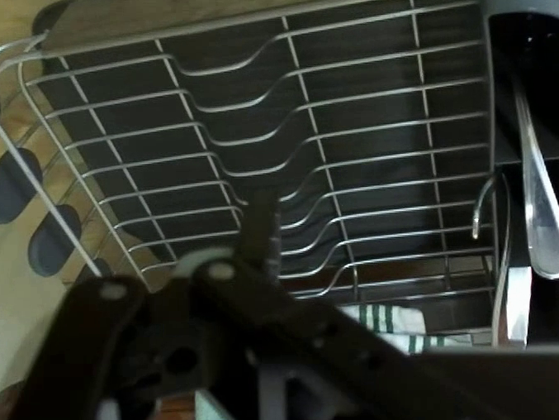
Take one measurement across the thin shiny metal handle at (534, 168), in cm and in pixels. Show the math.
Physical span: about 11.7 cm
Edges: (516, 78), (556, 278)
Span in pixels = sqrt((556 - 516)^2 + (278 - 78)^2) = 204 px
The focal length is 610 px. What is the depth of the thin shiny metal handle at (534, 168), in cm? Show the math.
Depth = focal length * physical span / span in pixels = 610 * 11.7 / 204 = 35.0 cm
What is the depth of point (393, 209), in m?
0.525
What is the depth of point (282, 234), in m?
0.506
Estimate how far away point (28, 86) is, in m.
0.445
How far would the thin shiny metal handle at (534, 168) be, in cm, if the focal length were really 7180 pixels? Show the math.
Depth = focal length * physical span / span in pixels = 7180 * 11.7 / 204 = 411.8 cm
